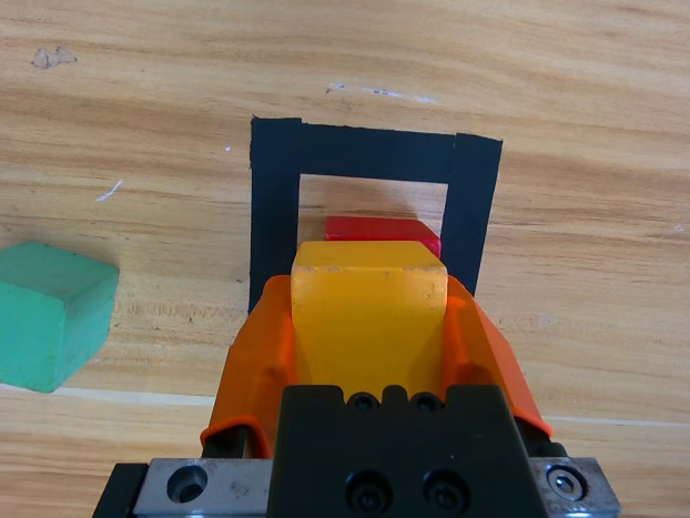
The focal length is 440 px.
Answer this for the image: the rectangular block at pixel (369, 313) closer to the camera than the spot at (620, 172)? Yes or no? yes
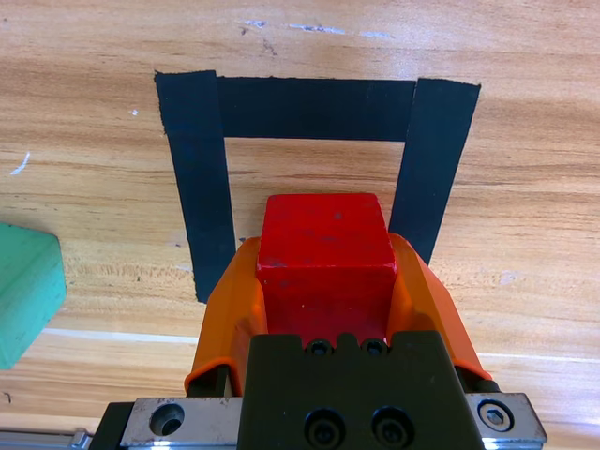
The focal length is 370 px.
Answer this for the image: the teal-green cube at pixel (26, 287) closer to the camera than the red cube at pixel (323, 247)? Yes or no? no
